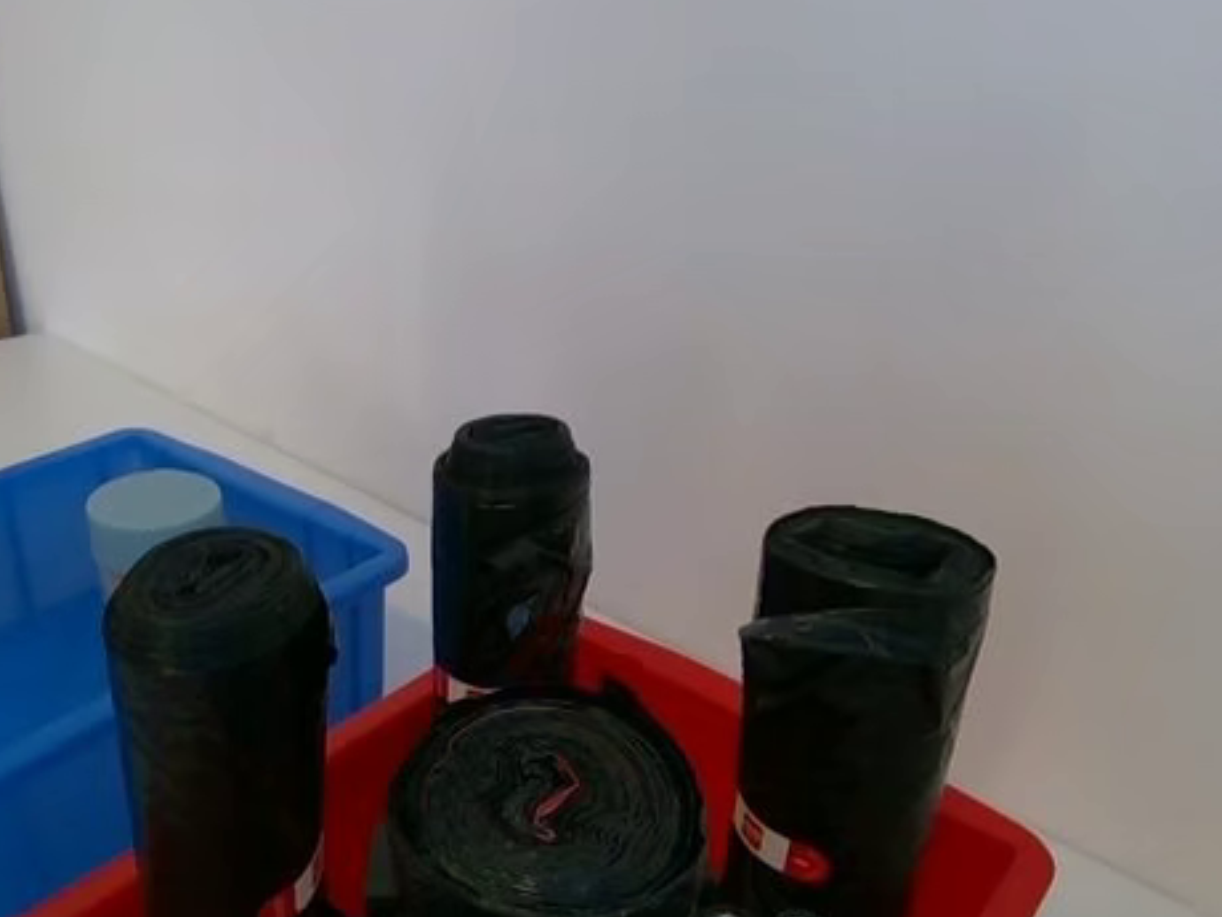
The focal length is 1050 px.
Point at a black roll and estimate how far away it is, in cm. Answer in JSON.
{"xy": [216, 625], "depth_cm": 18.5}
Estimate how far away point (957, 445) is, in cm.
35.7
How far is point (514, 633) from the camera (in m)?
0.267
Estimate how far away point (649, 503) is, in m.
0.460
